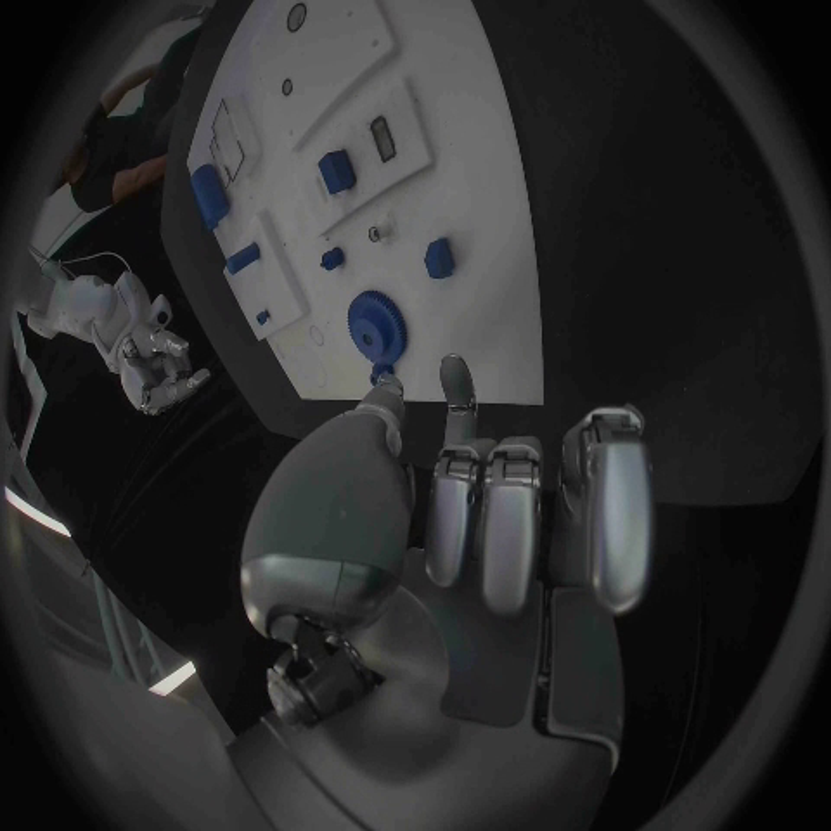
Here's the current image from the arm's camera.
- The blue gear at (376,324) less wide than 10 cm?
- yes
